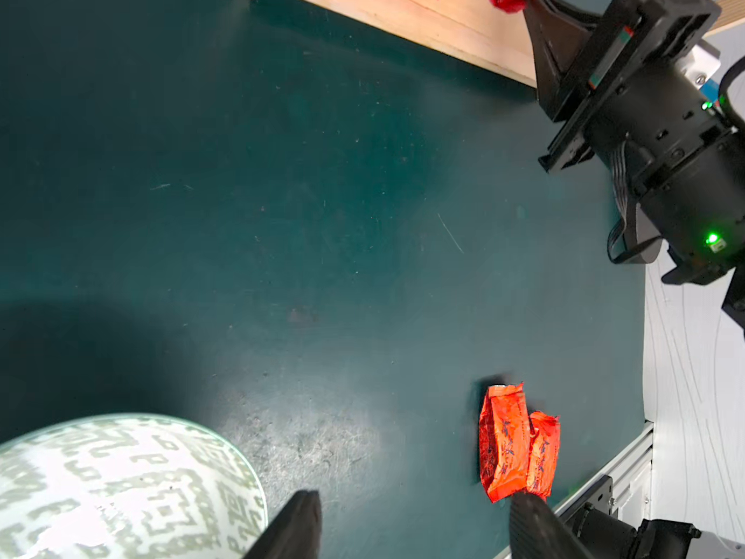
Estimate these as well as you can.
Question: how should the end effector move to reach the patterned bowl near (83, 536), relative to itself
[centimeters]
Answer: 14.5 cm to the left, 6.5 cm down, 3.6 cm forward.

